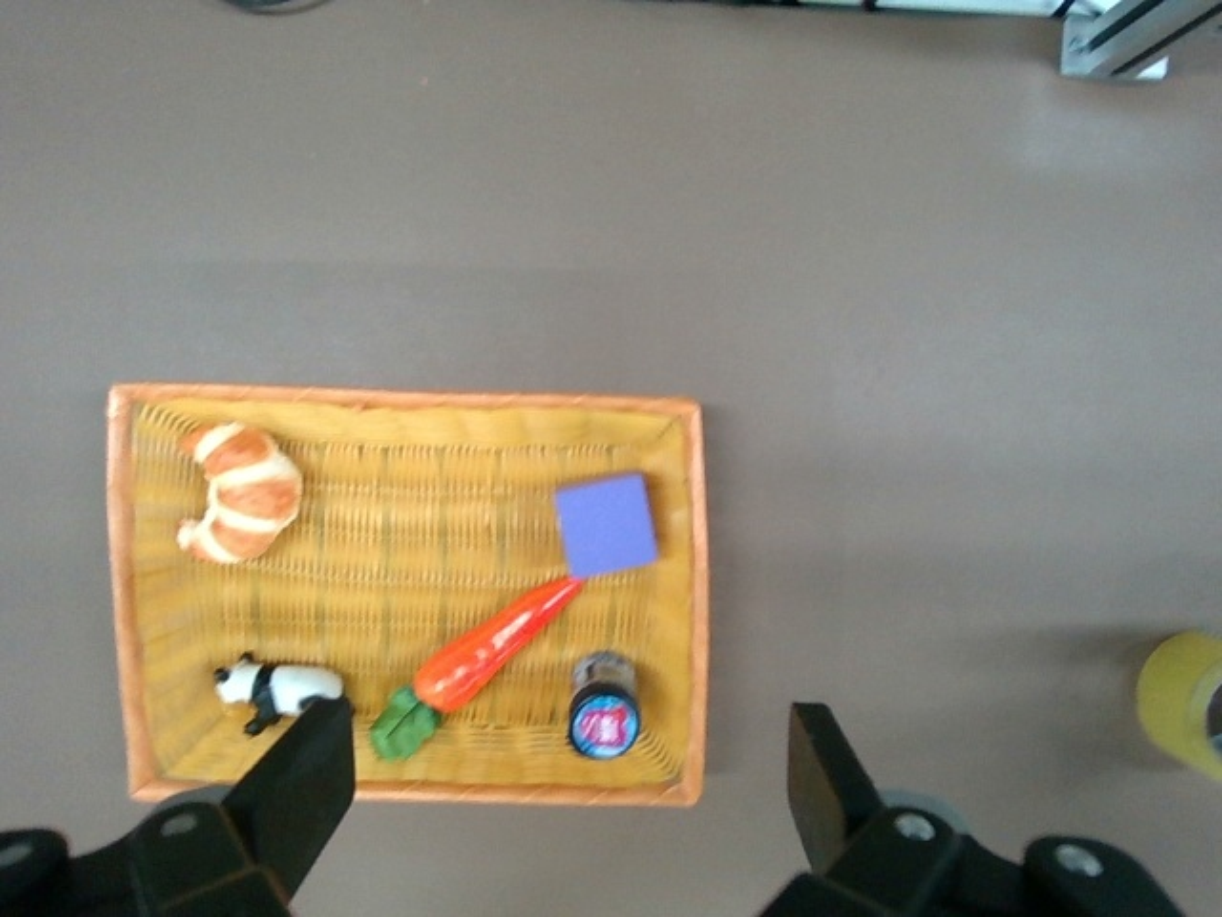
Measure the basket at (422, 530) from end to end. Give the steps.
Physical size ~ 39.9 cm
Opposite edges: (116, 591), (707, 598)
Apparent size = sqrt((707 - 116)**2 + (598 - 591)**2) = 591 px
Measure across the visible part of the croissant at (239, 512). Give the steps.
Physical size ~ 9.5 cm
Opposite edges: (238, 561), (241, 425)
Apparent size = sqrt((241 - 238)**2 + (561 - 425)**2) = 136 px
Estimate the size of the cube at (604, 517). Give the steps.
Physical size ~ 6.2 cm
Opposite edges: (597, 479), (615, 569)
Apparent size = sqrt((615 - 597)**2 + (569 - 479)**2) = 92 px
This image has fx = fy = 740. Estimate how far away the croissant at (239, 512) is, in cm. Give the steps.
Distance from the camera = focal length * physical size / apparent size = 740 * 9.5 / 136 = 51.7 cm
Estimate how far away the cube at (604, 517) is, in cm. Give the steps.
Distance from the camera = focal length * physical size / apparent size = 740 * 6.2 / 92 = 49.9 cm
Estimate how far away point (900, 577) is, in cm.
58.1
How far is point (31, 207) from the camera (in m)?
0.536
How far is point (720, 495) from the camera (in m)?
0.570
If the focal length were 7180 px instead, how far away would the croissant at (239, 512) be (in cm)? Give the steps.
Distance from the camera = focal length * physical size / apparent size = 7180 * 9.5 / 136 = 501.5 cm
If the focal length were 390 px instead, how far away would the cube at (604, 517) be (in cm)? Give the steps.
Distance from the camera = focal length * physical size / apparent size = 390 * 6.2 / 92 = 26.3 cm
